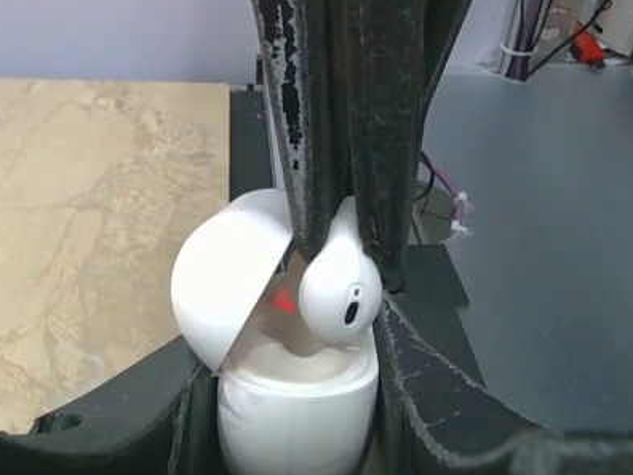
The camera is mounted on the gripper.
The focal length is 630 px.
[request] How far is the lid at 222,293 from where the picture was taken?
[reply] 9.1 cm
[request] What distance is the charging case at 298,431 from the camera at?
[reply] 8.6 cm
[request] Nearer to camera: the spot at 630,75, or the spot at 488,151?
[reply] the spot at 488,151
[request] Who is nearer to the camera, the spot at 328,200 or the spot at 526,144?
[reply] the spot at 328,200
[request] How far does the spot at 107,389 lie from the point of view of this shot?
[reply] 8.9 cm
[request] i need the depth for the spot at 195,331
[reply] 9.2 cm
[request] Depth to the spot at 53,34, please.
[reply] 66.4 cm
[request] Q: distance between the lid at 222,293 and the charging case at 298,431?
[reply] 2.2 cm
